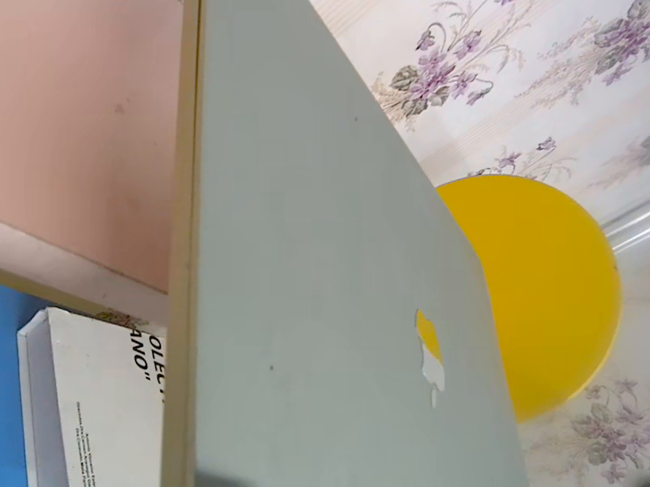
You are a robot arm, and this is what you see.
(1) Where along the depth axis is the spot at (312, 419), counting from the camera, in millimetres?
Solution: 118 millimeters
(2) How much distance separates the camera from the spot at (645, 202), in millimetres?
Solution: 819 millimeters
(3) Please report the distance between the lens and the spot at (151, 362). (Unit: millimetres)
Solution: 463 millimeters
(4) how far is it the spot at (633, 412) to the spot at (645, 202)
(Unit: millimetres)
Solution: 260 millimeters
(5) How far is the spot at (312, 419) away from the spot at (578, 186), in millimetres?
Solution: 688 millimeters
